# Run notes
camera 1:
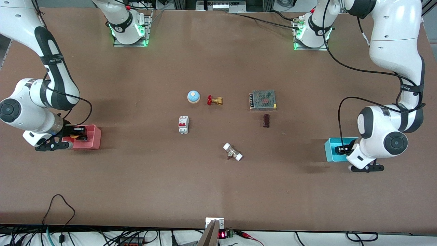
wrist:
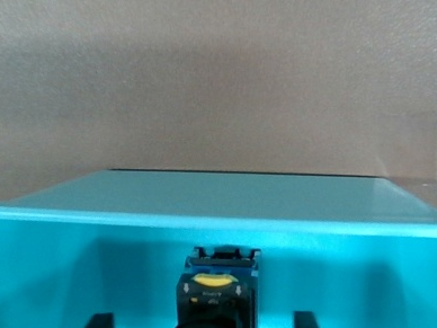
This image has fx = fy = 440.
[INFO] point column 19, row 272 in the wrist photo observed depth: 14.3cm
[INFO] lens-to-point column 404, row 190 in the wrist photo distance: 16.4cm
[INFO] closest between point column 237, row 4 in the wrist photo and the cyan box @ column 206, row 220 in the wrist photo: the cyan box @ column 206, row 220 in the wrist photo
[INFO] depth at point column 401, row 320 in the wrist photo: 16.3cm
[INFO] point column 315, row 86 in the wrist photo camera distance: 17.1cm
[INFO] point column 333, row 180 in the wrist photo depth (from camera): 17.0cm
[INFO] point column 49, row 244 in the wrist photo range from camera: 15.9cm
